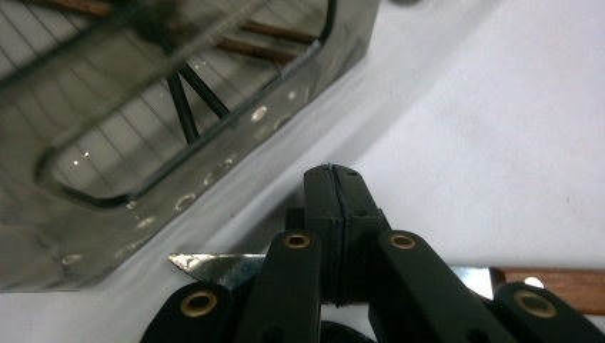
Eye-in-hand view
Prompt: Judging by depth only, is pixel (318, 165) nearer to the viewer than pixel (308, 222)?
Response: no

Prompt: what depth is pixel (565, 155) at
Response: 12.3 centimetres

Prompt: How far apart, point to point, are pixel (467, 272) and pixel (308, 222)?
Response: 5.0 centimetres

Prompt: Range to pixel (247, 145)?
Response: 11.6 centimetres

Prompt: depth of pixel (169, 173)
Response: 8.9 centimetres

